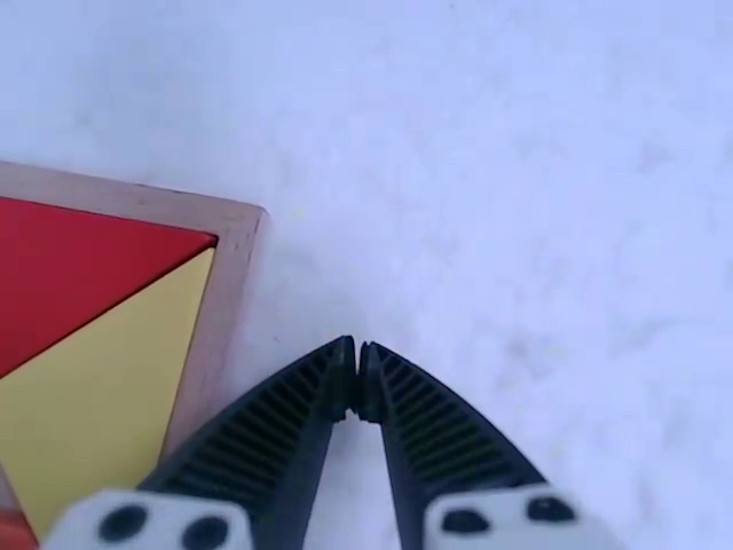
Q: what is distance of pixel [41, 240] to the camera
I need it in millimetres. No need to be exact.
A: 133 millimetres
Q: how far away is pixel [118, 134] from the camera in this shot
I need it in millimetres. No need to be exact.
A: 147 millimetres
Q: does the camera sit more than 61 millimetres from pixel [103, 269]
Write 1 for yes and 0 for no.
A: 1
Q: What depth would a depth sensor at the camera report for pixel [655, 401] in millimetres? No need to be exact.
A: 134 millimetres
Q: Tell me how far into the scene pixel [276, 124] sits, measured from the camera. I need it in millimetres. No need to be exact.
A: 148 millimetres
Q: Depth reading at pixel [669, 423] in millimetres? No need to be exact.
A: 133 millimetres
Q: In this picture, how far from the camera is pixel [531, 205] in millimetres? No need to be exact.
A: 144 millimetres
Q: Give the 3D distance separating pixel [276, 124] and pixel [118, 134]. I need it in millimetres. No need to be exact.
A: 44 millimetres
